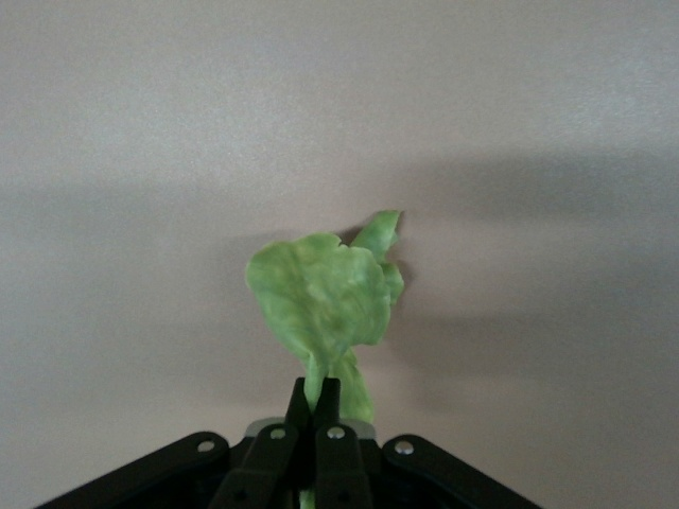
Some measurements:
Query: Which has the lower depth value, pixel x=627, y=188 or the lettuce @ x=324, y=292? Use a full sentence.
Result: Pixel x=627, y=188 and the lettuce @ x=324, y=292 differ in depth, and the closer of them is the lettuce @ x=324, y=292.
